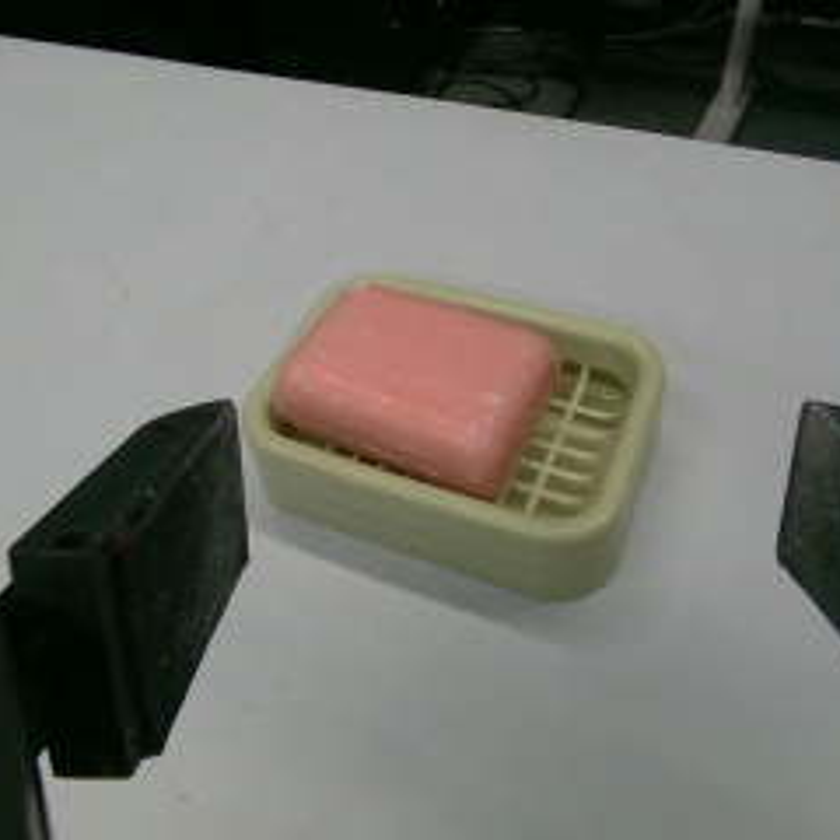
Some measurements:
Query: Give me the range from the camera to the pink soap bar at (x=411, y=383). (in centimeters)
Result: 22.3 cm.
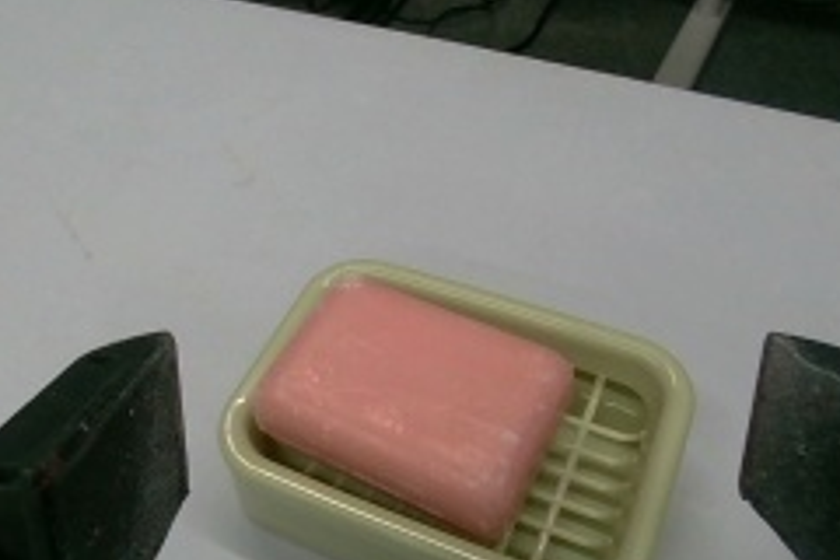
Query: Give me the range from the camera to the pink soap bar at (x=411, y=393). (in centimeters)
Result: 20.0 cm.
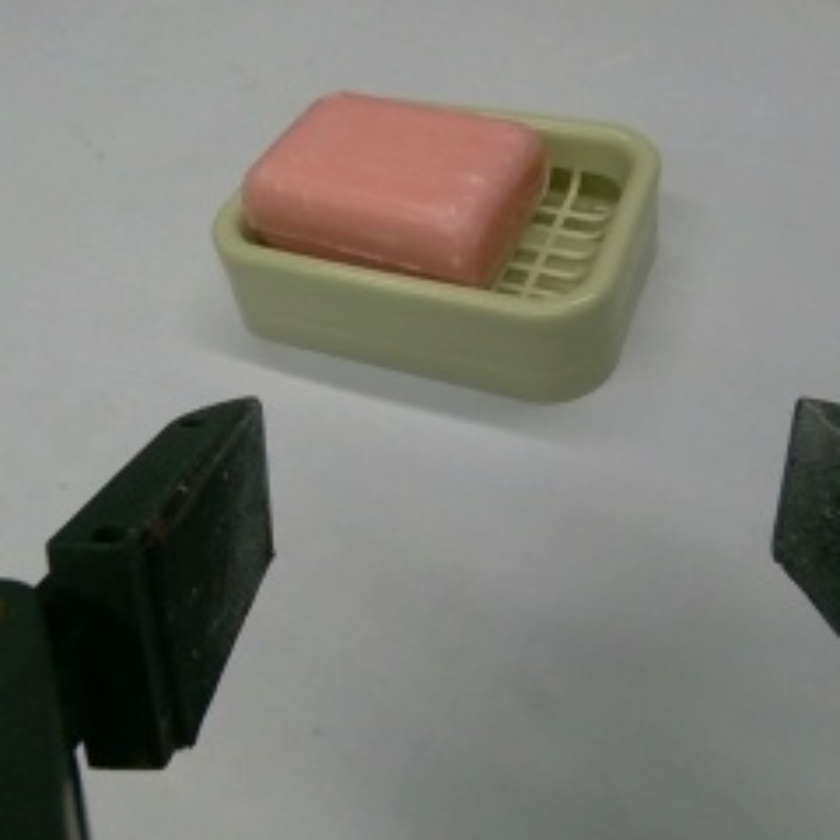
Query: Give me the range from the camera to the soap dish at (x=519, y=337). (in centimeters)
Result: 19.5 cm.
